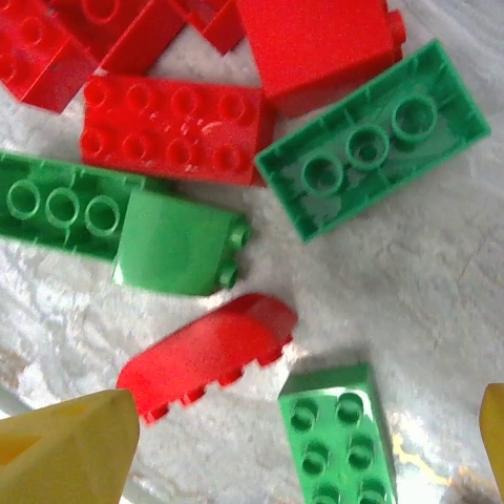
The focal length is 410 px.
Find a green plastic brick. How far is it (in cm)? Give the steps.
Pixel: (410, 120)
Edge pixels: (280, 200), (463, 85)
Apparent span = √((463 - 280)² + (200 - 85)²) = 216 px
Physical span ≈ 6.3 cm
Distance = focal length × physical span / apparent span = 410 × 6.3 / 216 = 12.0 cm
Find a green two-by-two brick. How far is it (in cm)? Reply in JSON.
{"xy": [167, 244], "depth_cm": 13.4}
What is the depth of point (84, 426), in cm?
7.4
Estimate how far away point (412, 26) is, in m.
0.138
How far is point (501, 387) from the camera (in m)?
0.086
